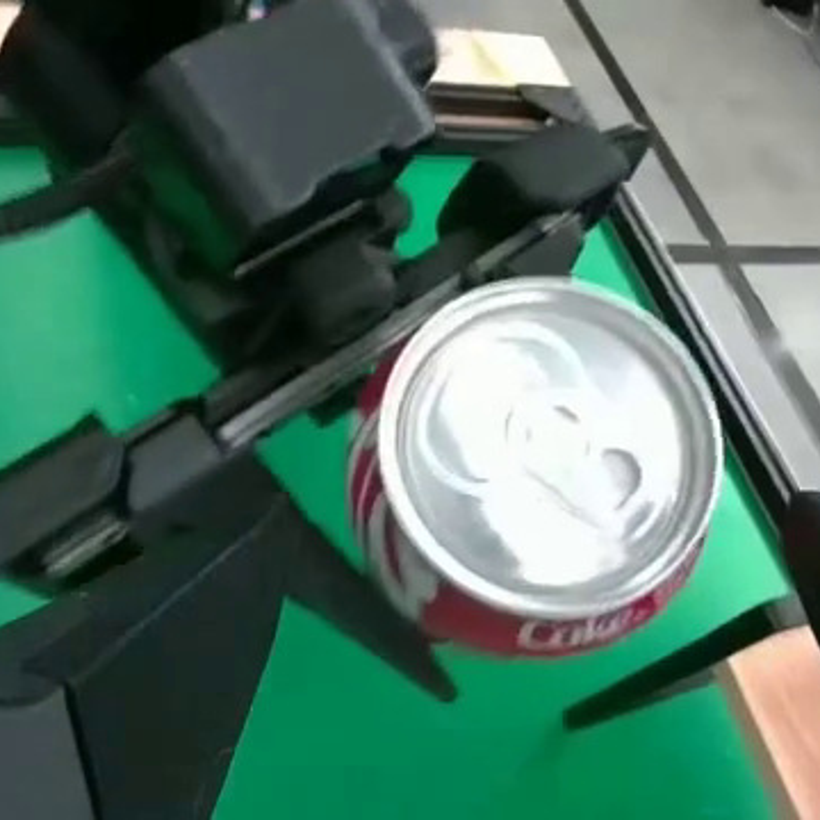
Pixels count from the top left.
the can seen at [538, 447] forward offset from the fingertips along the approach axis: 11 mm
